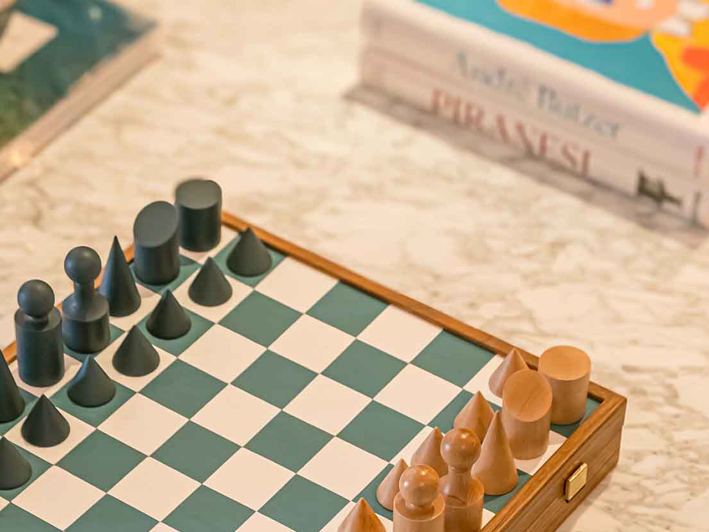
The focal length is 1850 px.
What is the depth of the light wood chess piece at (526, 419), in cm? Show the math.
Opposite edges: (527, 367), (525, 460)
Physical span ≈ 7.7 cm
Span in the image = √((527 - 525)² + (460 - 367)²) = 93 px
Depth = focal length × physical span / span in the image = 1850 × 7.7 / 93 = 153.2 cm
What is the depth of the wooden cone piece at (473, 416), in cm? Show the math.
Opposite edges: (480, 392), (461, 429)
Physical span ≈ 3.4 cm
Span in the image = √((480 - 461)² + (429 - 392)²) = 42 px
Depth = focal length × physical span / span in the image = 1850 × 3.4 / 42 = 149.8 cm
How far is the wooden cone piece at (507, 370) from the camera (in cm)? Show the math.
Opposite edges: (522, 354), (489, 391)
Physical span ≈ 4.2 cm
Span in the image = √((522 - 489)² + (391 - 354)²) = 50 px
Depth = focal length × physical span / span in the image = 1850 × 4.2 / 50 = 155.4 cm
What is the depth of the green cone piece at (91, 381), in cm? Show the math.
Opposite edges: (96, 359), (70, 400)
Physical span ≈ 4.1 cm
Span in the image = √((96 - 70)² + (400 - 359)²) = 49 px
Depth = focal length × physical span / span in the image = 1850 × 4.1 / 49 = 154.8 cm
